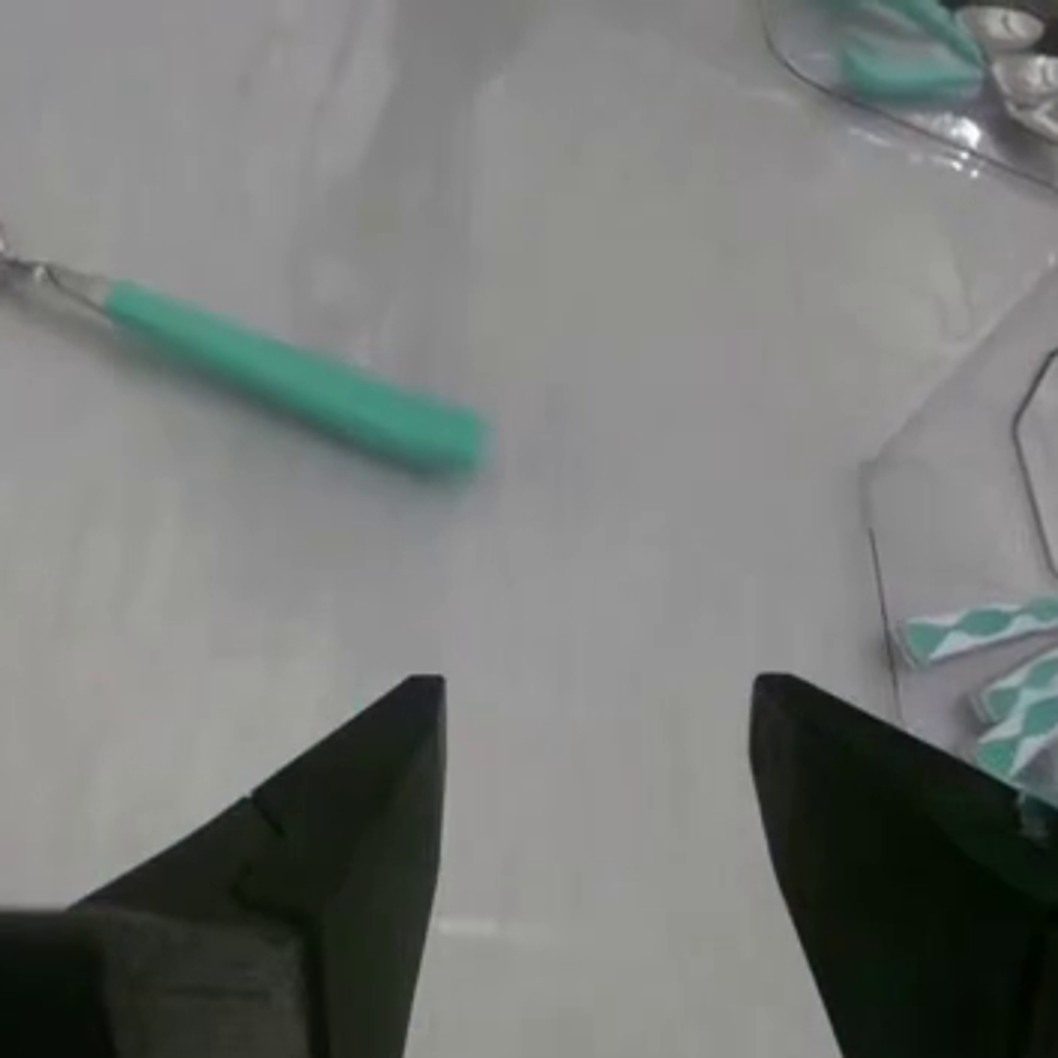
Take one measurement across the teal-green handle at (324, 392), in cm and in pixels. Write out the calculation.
Actual size ≈ 10.8 cm
Edges: (107, 306), (480, 454)
Apparent size = √((480 - 107)² + (454 - 306)²) = 401 px
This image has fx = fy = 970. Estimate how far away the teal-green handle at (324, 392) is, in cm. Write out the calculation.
Depth = focal length × actual size / apparent size = 970 × 10.8 / 401 = 26.1 cm
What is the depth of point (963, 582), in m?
0.35
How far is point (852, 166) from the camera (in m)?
0.46
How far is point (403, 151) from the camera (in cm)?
34.6
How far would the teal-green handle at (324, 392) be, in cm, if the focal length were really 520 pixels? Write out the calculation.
Depth = focal length × actual size / apparent size = 520 × 10.8 / 401 = 14.0 cm
